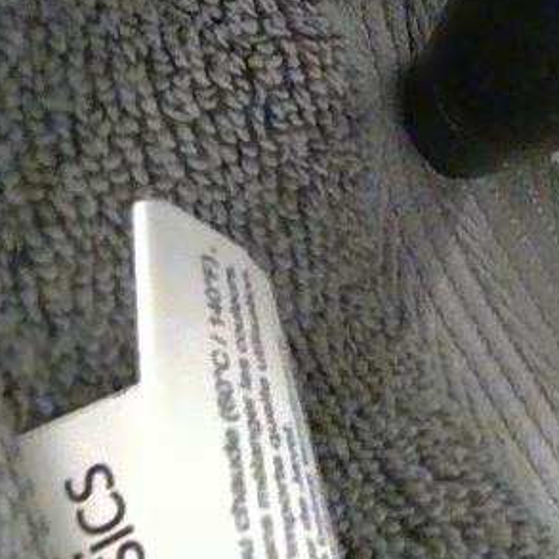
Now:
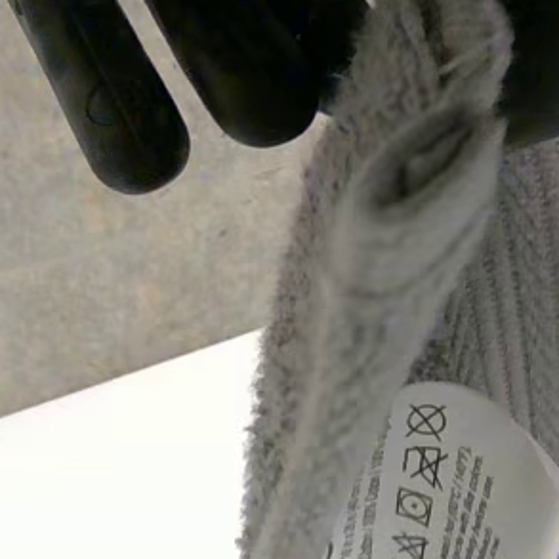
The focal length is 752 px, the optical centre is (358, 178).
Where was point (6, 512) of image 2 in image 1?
out of view
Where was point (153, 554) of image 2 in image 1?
out of view
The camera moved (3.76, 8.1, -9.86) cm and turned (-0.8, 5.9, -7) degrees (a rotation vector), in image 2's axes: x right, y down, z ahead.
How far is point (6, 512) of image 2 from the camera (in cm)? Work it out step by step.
In image 1: out of view, so can't triangulate
Estimated depth ~ 49.8 cm
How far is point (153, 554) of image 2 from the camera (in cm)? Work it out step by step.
In image 1: out of view, so can't triangulate
Estimated depth ~ 42.4 cm
